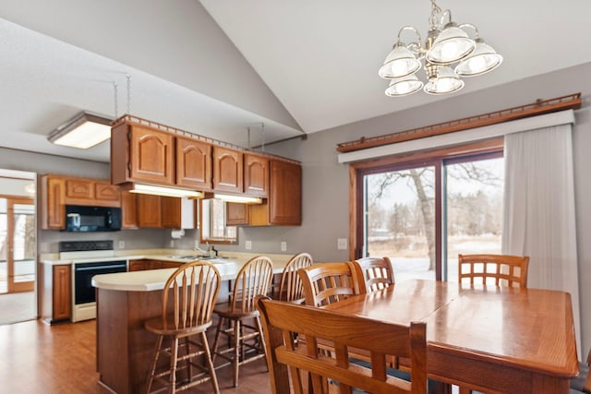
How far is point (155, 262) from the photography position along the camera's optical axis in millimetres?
5078

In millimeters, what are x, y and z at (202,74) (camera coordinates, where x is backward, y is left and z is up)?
(-2857, 817, 1081)

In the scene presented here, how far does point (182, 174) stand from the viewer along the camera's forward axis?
9.66 ft

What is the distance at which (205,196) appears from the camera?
3.35 meters

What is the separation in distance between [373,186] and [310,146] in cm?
96

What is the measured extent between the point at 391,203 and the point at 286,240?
144 cm

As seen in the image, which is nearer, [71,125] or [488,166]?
[488,166]

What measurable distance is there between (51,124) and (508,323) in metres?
4.36

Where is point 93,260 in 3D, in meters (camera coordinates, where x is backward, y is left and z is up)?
(-4.59, 2.85, -0.90)

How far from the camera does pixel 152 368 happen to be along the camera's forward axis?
2.18 meters

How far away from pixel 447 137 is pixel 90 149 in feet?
14.9

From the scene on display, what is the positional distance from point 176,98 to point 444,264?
2864mm

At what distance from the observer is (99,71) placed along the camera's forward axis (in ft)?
8.04

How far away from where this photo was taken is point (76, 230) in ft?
15.6

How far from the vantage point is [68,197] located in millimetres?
4691

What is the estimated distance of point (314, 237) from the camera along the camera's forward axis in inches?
153

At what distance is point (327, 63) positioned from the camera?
3.05 m

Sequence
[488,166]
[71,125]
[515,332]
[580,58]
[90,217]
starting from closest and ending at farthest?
[515,332], [580,58], [488,166], [71,125], [90,217]

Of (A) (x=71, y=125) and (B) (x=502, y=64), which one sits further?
(A) (x=71, y=125)

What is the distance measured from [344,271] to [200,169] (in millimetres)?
1852

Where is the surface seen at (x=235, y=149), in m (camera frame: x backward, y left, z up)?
(-3.47, 0.64, 0.51)

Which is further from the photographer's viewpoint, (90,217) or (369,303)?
(90,217)

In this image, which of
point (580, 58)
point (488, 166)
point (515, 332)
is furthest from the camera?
point (488, 166)
